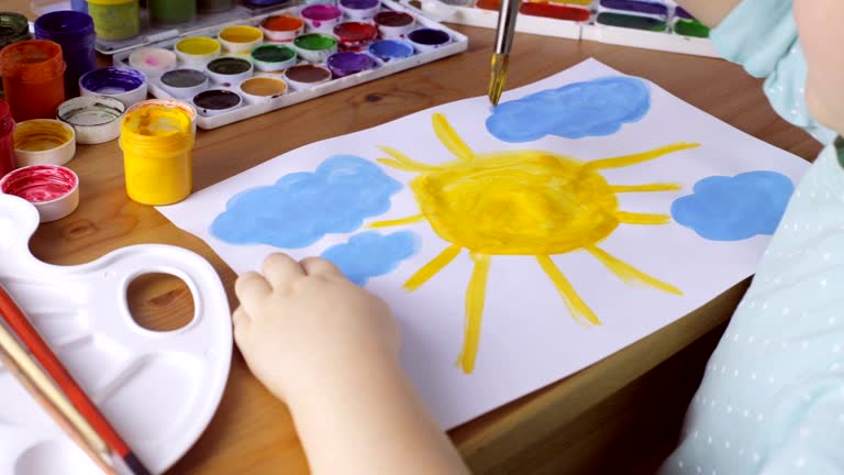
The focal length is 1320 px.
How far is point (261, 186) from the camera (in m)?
0.609
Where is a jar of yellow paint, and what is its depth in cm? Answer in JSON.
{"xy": [157, 154], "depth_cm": 58.0}
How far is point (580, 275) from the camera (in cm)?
57.5
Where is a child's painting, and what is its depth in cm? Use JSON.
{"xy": [515, 223], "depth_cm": 60.0}
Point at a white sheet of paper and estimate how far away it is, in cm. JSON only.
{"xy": [519, 279], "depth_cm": 56.9}
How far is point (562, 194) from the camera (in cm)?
62.4
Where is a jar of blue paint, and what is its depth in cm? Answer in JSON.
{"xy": [70, 43], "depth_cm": 64.7}
